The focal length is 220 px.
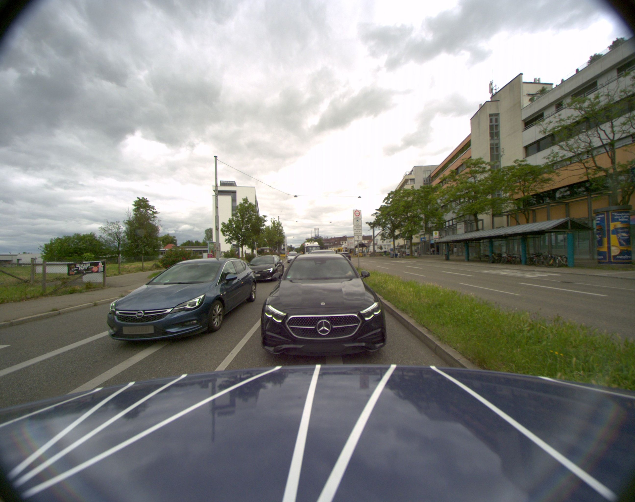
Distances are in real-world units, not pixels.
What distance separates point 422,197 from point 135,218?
56786 mm

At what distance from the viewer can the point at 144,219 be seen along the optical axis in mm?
46980

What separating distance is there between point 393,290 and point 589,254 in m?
26.9

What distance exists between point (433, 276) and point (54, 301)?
18340 millimetres

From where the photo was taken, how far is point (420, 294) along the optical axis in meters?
6.17

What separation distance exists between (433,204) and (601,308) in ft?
107

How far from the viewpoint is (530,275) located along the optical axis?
14809mm

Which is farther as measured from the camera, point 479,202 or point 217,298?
point 479,202

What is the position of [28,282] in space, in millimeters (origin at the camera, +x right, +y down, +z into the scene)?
(-14814, 1458, 11392)

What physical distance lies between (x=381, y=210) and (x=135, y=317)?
44.1 meters

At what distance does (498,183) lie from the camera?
25.1 m

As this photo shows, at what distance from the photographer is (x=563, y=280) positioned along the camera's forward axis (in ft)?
41.7

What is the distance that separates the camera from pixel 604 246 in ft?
49.7

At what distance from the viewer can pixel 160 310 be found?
3717 millimetres

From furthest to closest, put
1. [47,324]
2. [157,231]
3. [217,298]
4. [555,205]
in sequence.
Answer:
[157,231] > [555,205] > [47,324] > [217,298]

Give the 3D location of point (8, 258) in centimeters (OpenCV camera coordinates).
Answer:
(-5419, 94, 3896)

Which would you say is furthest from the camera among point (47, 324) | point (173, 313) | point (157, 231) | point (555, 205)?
point (157, 231)

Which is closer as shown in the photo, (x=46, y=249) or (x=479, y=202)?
(x=479, y=202)

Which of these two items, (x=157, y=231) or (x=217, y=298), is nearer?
(x=217, y=298)

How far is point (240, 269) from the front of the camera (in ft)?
22.0

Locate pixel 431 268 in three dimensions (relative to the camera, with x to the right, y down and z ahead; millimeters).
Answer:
(10489, 1394, 20830)

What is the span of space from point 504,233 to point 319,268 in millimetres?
22996

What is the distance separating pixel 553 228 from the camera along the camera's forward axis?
18.7m
